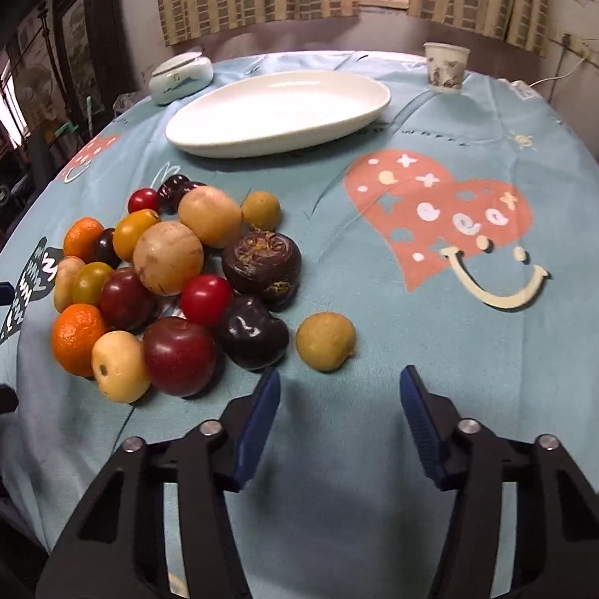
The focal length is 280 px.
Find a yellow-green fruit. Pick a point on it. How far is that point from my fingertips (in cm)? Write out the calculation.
Where the fingertips would meet: pixel (343, 379), depth ≈ 12.9 cm
Yellow-green fruit: pixel (325, 337), depth ≈ 12.4 cm
Forward = object depth - fingertip depth = 12.4 - 12.9 = -0.5 cm
Right of the fingertips ≈ -0.8 cm
Down from the fingertips ≈ -2.0 cm
Straight-line distance = √(forward² + right² + down²) = √((-0.5)² + (-0.8)² + (-2.0)²) = 2.2 cm
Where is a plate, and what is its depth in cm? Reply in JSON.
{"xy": [287, 111], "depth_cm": 27.7}
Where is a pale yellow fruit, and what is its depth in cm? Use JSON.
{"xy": [118, 365], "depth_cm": 10.5}
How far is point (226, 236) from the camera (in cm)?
16.3
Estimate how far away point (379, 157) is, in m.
0.219
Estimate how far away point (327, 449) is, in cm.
11.7
